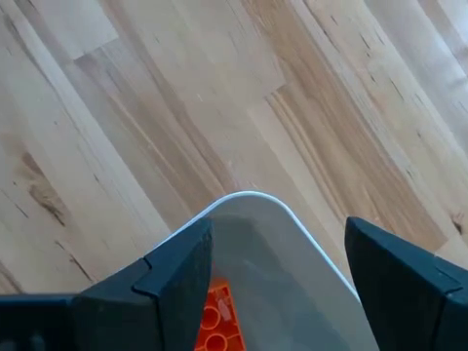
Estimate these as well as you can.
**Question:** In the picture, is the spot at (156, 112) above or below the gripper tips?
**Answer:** above

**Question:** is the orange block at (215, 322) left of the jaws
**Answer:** yes

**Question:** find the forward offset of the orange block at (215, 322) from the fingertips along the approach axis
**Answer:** approximately 2.0 inches

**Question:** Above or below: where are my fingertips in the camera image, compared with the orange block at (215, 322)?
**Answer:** above

